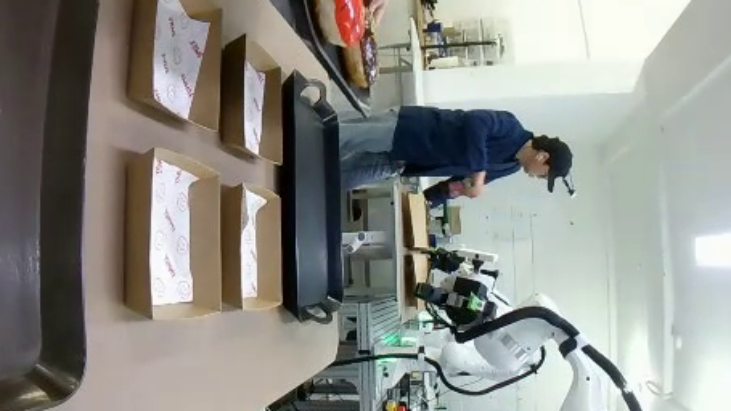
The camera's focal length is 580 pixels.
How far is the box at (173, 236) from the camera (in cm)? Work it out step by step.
True span ≈ 15.7 cm
Edges: (173, 153), (173, 318)
Span in the image = 318 - 153 = 165 px
Depth = focal length · true span / span in the image = 580 · 15.7 / 165 = 55.2 cm
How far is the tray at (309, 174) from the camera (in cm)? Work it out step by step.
True span ≈ 41.3 cm
Edges: (307, 80), (314, 319)
Span in the image = √((314 - 307)² + (319 - 80)²) = 239 px
Depth = focal length · true span / span in the image = 580 · 41.3 / 239 = 100.2 cm
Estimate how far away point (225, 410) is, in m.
0.663
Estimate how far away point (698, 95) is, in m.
3.099
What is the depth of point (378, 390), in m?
2.625
